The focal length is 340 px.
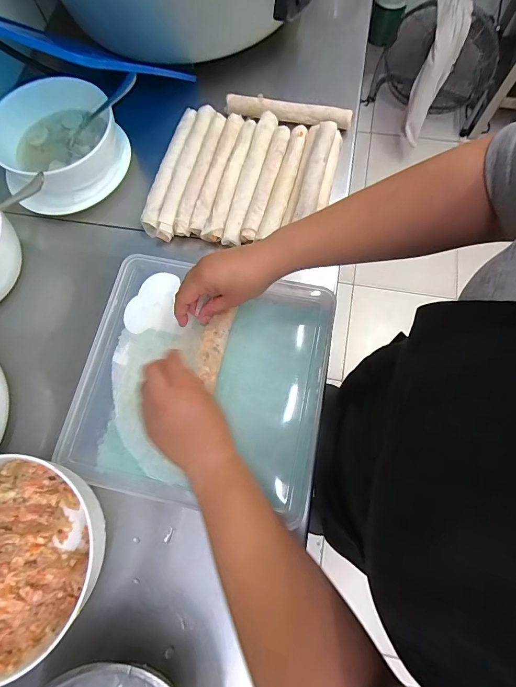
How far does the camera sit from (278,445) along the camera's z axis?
411mm

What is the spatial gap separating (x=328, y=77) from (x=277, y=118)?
0.529 ft

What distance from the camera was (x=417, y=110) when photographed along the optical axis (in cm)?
139.4

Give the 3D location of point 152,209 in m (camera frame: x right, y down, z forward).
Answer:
(-0.150, -0.191, 0.488)

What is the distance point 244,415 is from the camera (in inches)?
16.54

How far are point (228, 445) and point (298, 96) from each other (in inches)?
25.50

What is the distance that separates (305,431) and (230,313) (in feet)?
0.561

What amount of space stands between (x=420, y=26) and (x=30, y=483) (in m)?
1.889

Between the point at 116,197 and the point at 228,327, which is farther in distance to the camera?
the point at 116,197

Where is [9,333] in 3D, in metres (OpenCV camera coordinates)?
(-0.346, -0.013, 0.477)

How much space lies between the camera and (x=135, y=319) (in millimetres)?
457

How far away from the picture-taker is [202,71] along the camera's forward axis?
582 millimetres

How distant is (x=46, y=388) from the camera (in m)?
0.492

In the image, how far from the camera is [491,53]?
126.1 centimetres

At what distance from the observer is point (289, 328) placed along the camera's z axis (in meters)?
0.454

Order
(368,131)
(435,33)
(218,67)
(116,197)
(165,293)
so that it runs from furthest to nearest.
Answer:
(368,131) > (435,33) > (218,67) > (116,197) > (165,293)

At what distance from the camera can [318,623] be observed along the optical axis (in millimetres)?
227

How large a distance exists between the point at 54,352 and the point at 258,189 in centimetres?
38.7

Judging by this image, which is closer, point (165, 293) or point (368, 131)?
point (165, 293)

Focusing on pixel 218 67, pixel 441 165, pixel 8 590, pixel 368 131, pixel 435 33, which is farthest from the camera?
pixel 368 131

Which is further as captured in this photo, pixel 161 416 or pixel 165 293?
pixel 165 293

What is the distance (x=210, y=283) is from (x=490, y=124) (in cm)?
180.5

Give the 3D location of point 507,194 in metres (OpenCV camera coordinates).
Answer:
(0.198, -0.118, 0.272)
